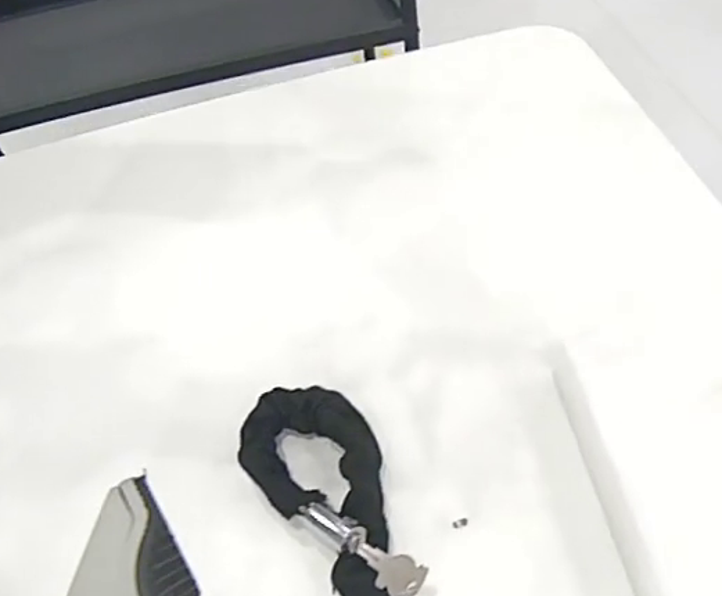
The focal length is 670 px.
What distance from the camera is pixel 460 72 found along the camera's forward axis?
683 millimetres

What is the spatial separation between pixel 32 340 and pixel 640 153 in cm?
50.5

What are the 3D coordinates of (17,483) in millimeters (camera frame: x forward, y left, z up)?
(459, 221, -120)

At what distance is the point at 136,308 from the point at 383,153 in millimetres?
242

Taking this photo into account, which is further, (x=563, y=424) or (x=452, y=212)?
(x=452, y=212)

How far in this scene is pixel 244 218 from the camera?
1.937 ft

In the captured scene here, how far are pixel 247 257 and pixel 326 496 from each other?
0.217m

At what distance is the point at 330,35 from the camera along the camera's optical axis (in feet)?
3.754

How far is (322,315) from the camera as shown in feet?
1.696

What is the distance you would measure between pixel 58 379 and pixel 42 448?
0.177 feet

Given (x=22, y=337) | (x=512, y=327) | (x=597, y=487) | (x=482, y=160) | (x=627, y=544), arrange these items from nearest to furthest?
(x=627, y=544) < (x=597, y=487) < (x=512, y=327) < (x=22, y=337) < (x=482, y=160)

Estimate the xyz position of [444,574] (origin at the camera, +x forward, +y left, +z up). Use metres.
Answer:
(0.378, -0.043, -0.164)

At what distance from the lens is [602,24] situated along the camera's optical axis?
185.9 cm

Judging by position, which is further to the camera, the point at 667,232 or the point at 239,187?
the point at 239,187

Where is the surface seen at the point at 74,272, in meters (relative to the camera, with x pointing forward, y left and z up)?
(0.574, 0.218, 0.016)

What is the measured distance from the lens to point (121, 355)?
51.6 centimetres

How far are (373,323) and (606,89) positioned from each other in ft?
1.109

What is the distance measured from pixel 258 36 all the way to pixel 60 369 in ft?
2.586

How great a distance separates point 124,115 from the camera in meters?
1.615

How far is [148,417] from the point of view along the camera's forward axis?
47.9 centimetres

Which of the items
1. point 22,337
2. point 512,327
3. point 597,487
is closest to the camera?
point 597,487

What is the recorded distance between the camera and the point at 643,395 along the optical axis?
15.65 inches

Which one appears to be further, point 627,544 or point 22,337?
point 22,337
